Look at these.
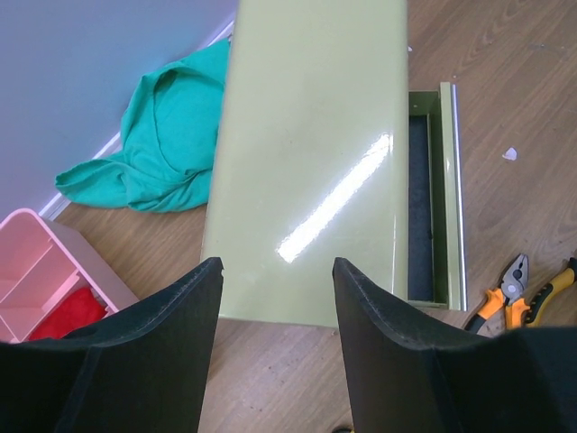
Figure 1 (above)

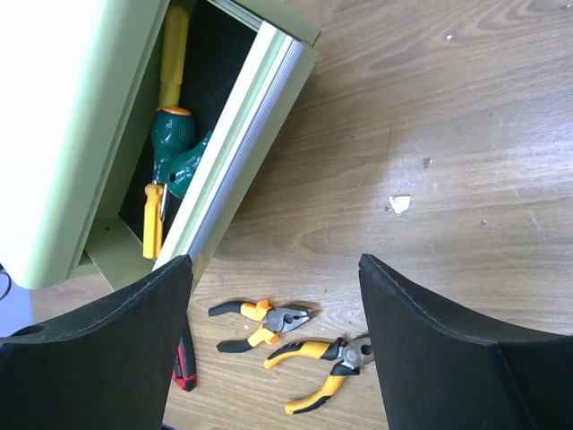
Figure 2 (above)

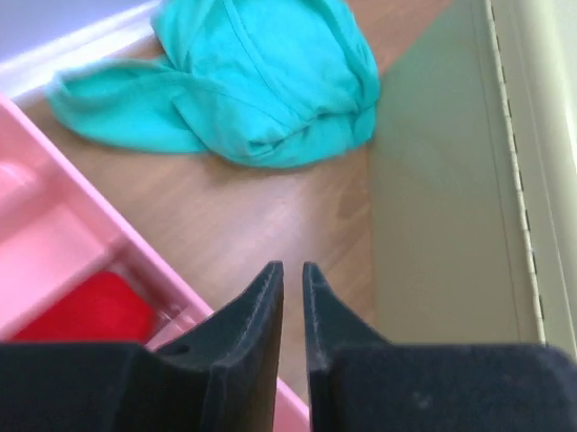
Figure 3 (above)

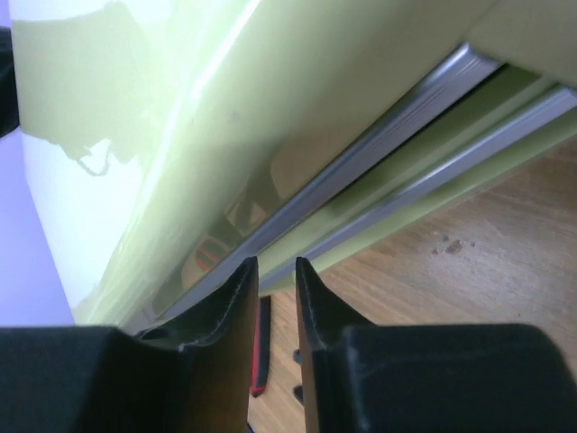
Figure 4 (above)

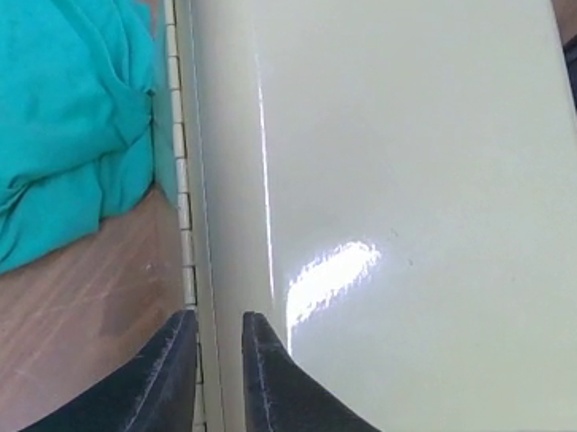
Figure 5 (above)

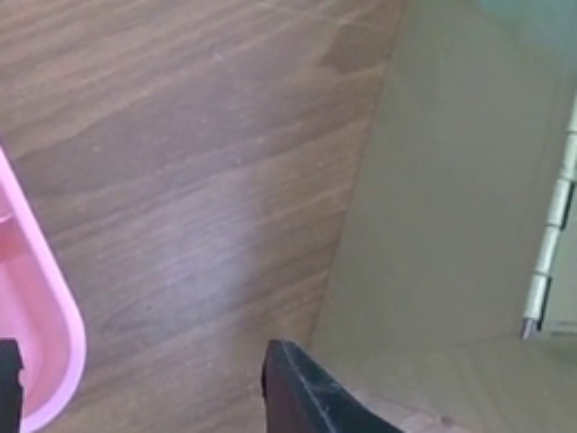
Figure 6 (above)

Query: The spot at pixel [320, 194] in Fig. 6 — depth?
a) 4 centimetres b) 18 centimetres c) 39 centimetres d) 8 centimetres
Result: c)
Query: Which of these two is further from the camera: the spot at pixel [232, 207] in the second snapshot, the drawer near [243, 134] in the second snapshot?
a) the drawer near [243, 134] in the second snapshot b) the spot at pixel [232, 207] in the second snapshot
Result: b)
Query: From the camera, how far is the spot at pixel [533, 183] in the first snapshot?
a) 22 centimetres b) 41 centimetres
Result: b)
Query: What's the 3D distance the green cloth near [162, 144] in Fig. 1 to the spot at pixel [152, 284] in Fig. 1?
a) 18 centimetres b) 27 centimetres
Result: a)
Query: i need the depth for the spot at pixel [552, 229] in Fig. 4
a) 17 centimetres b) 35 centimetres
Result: a)
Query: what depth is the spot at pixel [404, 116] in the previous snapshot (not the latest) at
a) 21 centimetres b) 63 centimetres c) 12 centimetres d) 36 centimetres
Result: a)
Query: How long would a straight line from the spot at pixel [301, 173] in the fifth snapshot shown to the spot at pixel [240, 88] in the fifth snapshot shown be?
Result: 3 centimetres.
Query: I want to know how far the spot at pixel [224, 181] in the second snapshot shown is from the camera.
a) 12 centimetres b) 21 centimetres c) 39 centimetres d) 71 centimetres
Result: b)
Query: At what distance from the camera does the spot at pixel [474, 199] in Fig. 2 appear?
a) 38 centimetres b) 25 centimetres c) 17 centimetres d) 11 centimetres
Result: b)
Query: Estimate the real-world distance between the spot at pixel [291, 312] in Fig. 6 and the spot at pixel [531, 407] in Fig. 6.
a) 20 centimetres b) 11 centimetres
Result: b)
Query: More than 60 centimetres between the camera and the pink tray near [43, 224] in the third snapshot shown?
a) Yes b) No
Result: b)
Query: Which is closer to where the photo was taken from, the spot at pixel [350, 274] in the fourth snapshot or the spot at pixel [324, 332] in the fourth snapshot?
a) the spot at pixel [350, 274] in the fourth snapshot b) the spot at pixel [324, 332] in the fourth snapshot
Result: b)
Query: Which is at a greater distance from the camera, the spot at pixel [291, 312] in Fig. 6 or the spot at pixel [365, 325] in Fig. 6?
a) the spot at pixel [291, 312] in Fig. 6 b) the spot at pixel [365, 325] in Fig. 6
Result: a)
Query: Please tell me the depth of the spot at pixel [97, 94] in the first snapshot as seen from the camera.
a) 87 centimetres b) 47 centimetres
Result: b)
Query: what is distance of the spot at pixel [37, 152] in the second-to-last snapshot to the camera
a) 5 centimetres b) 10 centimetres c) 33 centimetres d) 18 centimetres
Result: c)
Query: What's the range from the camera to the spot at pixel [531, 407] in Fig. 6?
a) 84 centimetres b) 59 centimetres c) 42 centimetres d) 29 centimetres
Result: d)
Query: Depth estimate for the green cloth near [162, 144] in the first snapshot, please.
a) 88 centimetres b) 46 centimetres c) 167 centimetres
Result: b)
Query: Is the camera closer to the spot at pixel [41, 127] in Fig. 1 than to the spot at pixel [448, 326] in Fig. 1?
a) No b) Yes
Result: a)
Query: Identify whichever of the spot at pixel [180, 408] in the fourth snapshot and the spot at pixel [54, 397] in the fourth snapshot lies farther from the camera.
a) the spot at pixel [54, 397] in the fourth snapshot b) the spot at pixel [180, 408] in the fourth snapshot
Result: b)
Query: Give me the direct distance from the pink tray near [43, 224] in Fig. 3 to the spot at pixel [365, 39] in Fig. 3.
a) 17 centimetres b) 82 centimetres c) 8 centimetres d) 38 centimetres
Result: d)
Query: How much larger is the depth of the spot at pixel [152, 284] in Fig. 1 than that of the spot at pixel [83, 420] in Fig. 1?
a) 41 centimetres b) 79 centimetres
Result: a)
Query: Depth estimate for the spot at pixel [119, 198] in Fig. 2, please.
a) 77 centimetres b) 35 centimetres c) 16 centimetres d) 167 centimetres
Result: b)
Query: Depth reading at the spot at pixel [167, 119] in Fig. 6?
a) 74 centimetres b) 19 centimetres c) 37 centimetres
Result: c)
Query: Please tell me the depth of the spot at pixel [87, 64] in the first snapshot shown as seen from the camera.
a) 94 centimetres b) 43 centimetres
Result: b)
